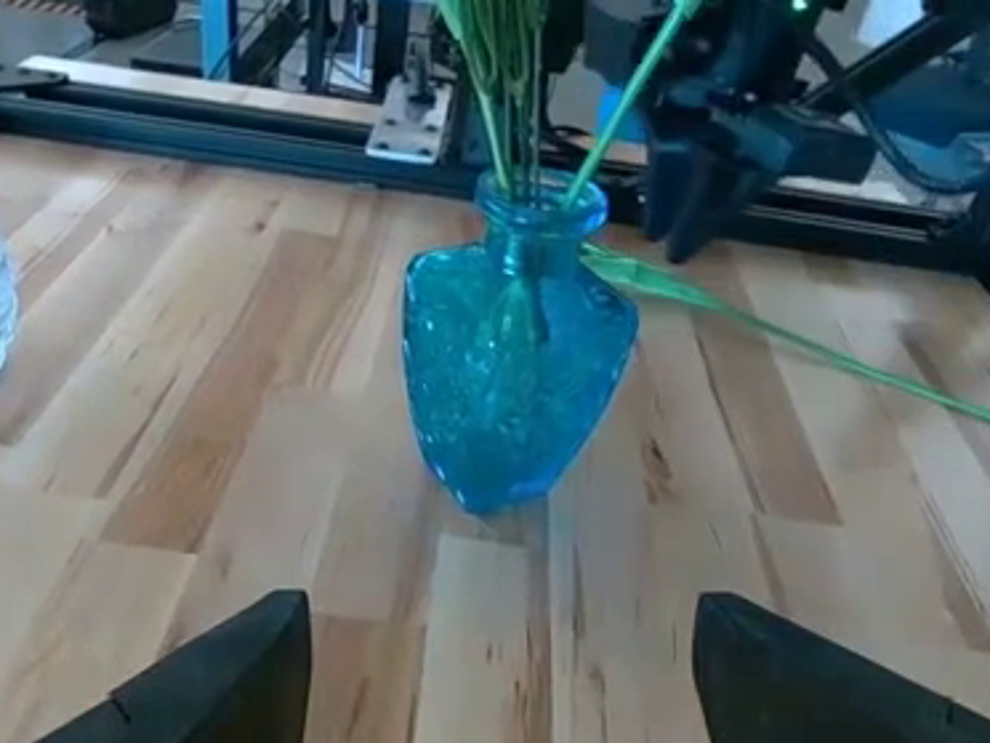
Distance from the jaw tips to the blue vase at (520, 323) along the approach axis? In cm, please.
20.6 centimetres
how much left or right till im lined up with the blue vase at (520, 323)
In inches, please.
0.8 inches to the right
